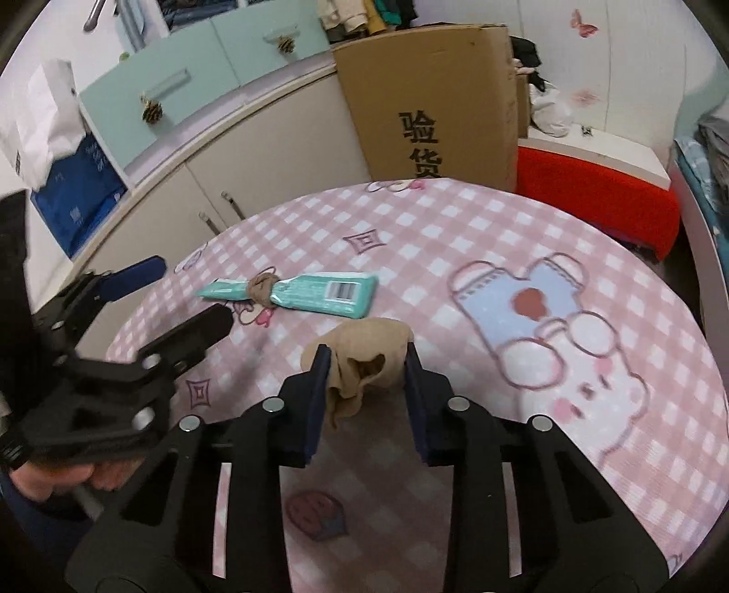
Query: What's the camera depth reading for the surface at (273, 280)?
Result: 0.18 m.
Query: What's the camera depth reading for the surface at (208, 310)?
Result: 0.11 m.
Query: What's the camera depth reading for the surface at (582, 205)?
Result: 0.82 m.
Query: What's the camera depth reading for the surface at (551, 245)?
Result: 0.15 m.
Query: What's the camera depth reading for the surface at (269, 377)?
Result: 0.15 m.
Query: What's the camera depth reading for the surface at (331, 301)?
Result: 0.16 m.
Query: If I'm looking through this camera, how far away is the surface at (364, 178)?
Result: 0.92 m.
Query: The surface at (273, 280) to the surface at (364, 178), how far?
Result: 0.82 m.
